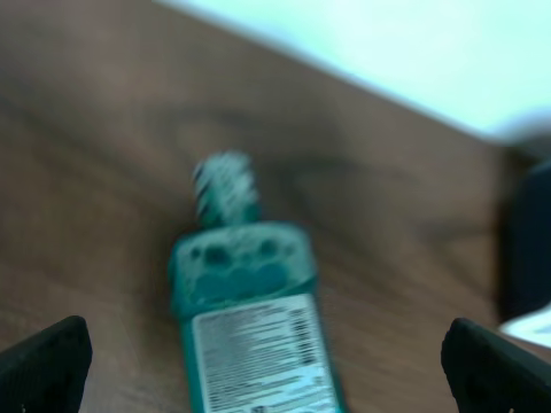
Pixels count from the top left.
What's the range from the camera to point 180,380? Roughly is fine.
19 cm.
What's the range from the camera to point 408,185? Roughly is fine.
27 cm.
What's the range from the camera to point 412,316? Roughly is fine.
24 cm.
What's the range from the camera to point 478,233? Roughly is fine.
27 cm.
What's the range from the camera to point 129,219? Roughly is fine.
21 cm.
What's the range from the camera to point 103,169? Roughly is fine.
22 cm.
